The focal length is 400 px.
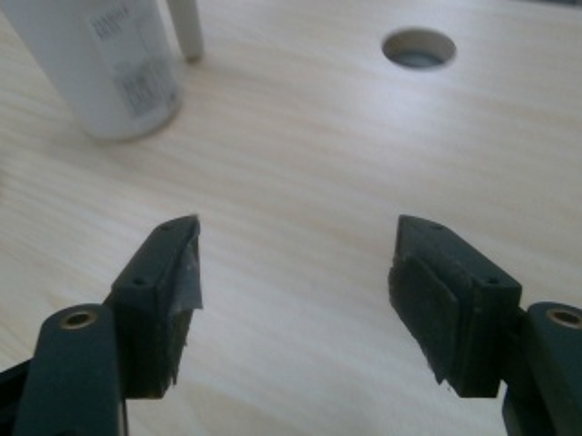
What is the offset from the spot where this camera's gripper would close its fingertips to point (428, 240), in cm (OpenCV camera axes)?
(3.0, -0.4, -2.4)

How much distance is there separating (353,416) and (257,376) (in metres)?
0.04

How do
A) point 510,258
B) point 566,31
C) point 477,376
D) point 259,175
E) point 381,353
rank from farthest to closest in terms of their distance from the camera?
1. point 566,31
2. point 259,175
3. point 510,258
4. point 381,353
5. point 477,376

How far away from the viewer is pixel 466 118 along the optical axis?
0.785ft

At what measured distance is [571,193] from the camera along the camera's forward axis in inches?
8.18

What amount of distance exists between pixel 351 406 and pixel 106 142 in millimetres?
204

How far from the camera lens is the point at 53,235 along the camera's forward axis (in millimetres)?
203

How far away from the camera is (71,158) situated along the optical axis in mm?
234

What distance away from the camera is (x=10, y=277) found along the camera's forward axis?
0.624ft

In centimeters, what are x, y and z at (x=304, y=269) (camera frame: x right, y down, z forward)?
(0.6, 2.5, 18.9)

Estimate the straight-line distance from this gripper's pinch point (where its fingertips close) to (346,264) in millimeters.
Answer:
82

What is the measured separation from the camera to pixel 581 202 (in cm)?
20.5

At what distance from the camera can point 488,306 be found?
0.238 ft

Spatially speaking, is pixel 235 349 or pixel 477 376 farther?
pixel 235 349

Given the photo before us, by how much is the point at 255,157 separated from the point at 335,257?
7.8 cm

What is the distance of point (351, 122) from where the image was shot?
24.1 cm

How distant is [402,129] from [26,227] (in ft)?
0.72

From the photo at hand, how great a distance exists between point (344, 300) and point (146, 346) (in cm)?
12.2

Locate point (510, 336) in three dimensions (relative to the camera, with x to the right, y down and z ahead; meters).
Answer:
(0.039, 0.021, 0.073)

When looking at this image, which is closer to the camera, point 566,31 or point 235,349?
point 235,349

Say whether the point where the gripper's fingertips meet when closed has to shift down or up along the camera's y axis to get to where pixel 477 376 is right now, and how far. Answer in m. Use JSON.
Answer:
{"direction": "down", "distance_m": 0.021}

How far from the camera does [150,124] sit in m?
0.23

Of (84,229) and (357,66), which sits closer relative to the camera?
(84,229)

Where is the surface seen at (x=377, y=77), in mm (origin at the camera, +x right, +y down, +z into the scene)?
(56, -93, 264)

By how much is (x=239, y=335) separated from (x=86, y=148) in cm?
15.7

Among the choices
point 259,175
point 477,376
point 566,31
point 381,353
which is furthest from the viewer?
point 566,31

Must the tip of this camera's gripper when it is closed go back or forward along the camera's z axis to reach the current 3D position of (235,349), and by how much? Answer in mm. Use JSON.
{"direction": "forward", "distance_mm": 56}
